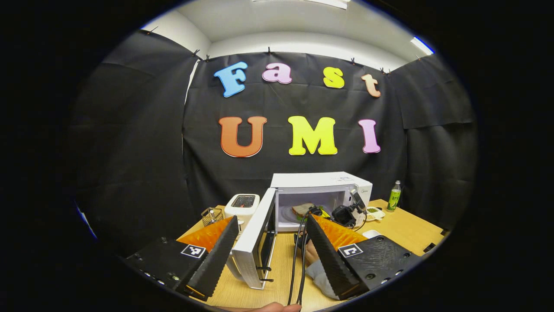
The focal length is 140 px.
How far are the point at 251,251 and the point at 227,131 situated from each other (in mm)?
797

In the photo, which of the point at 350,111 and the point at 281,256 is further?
the point at 350,111

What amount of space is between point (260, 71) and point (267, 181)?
0.872 meters

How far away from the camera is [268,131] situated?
0.845 m

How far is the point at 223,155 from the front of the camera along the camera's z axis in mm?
819

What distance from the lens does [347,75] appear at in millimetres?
817

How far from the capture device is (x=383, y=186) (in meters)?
0.827

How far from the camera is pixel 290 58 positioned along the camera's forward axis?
2.674 feet

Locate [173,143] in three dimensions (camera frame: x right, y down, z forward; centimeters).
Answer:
(-62.5, -10.2, 68.5)

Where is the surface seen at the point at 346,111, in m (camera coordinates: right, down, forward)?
(0.512, -0.381, 0.842)

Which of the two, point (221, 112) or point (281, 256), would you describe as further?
point (221, 112)

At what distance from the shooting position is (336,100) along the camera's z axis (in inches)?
33.55

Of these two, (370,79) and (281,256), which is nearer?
(281,256)

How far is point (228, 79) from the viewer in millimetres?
800

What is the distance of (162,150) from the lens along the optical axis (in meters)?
0.609

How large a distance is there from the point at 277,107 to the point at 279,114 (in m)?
0.060

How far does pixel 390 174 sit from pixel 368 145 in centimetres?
35.2
